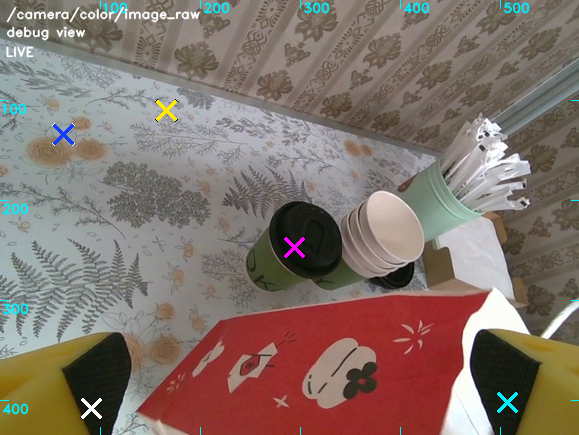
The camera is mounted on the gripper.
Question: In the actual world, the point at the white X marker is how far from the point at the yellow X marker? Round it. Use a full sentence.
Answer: The distance separating the point at the white X marker and the point at the yellow X marker is roughly 0.49 m.

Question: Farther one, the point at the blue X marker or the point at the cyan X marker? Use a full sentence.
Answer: Of the point at the blue X marker and the point at the cyan X marker, the more remote from the camera is the point at the blue X marker.

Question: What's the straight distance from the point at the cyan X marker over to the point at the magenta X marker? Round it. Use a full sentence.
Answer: In the real scene, the point at the cyan X marker and the point at the magenta X marker are separated by 0.28 m, point to point.

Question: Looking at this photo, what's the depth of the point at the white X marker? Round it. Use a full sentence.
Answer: The distance between the lens and the point at the white X marker is 0.08 m.

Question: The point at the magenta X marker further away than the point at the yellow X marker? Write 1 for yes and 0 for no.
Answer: 0

